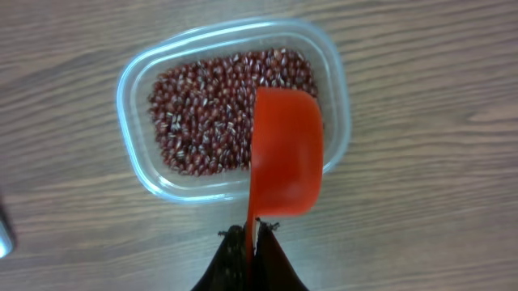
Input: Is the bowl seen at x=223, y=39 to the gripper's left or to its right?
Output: left
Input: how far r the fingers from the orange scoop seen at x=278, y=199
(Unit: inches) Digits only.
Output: 0.7
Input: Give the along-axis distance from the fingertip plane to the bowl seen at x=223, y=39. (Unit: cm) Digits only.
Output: 12.2
